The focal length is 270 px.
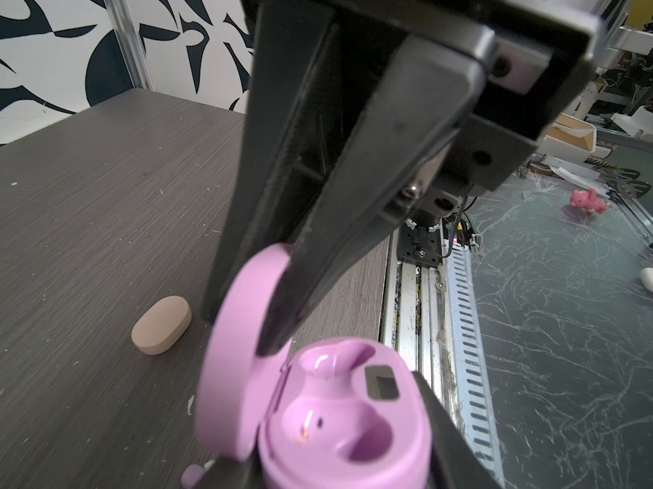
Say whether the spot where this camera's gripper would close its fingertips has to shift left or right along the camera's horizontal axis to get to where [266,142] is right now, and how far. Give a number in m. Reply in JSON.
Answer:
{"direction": "left", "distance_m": 0.020}

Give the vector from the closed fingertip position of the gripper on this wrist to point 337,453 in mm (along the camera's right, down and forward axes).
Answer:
(-3, -3, -32)

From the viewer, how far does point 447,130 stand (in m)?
0.058

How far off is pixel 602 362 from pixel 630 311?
13.0 cm

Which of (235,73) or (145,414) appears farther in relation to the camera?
(235,73)

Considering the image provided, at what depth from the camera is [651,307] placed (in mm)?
405

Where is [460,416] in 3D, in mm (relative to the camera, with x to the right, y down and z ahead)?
(145, 172, 292)

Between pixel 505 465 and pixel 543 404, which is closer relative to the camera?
pixel 505 465

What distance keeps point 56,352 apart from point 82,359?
1.13 inches

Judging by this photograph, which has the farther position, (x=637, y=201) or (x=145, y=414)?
(x=637, y=201)

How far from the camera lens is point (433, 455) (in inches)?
2.51

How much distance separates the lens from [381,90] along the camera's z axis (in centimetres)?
5.8

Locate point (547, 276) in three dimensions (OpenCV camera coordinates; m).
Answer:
(0.365, 0.049, 0.430)

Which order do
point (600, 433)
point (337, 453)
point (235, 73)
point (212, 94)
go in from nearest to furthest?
point (337, 453) < point (600, 433) < point (235, 73) < point (212, 94)

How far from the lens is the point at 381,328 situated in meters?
0.354

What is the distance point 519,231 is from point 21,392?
2.302 ft

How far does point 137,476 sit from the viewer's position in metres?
0.247

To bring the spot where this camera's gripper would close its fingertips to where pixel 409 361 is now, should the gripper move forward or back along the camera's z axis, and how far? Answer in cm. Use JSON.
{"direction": "forward", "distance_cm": 23.0}

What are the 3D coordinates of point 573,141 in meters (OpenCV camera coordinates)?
(0.660, -0.257, 0.678)

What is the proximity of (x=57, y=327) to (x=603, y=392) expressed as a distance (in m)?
0.635

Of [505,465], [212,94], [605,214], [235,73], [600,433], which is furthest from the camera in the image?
[212,94]

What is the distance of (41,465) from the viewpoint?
0.246 meters

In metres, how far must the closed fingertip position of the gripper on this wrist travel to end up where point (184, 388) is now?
0.261

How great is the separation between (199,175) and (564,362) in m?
0.634

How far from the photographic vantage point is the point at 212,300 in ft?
0.227

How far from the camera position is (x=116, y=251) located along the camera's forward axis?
0.396 meters

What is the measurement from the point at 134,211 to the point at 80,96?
44.5 centimetres
